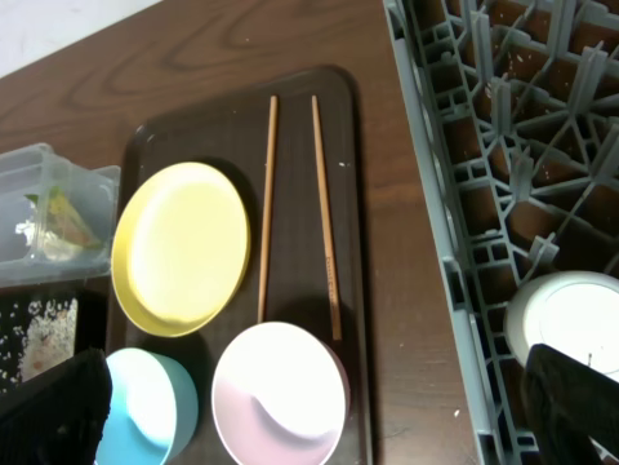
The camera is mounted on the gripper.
What's the range from the camera to the spot at [132, 412]? [cm] 43.4 cm.
depth of the spot at [201, 337]
[cm] 42.4 cm.
Which lies at the greater depth: the spot at [266, 69] or the spot at [387, 190]? The spot at [266, 69].
The spot at [26, 271] is how far from the camera? [cm] 51.1 cm.
Could you estimate how far the spot at [78, 274] is from the camera? [cm] 51.4 cm.
So how far is the spot at [78, 274] from the spot at [103, 266]? [cm] 4.2 cm.
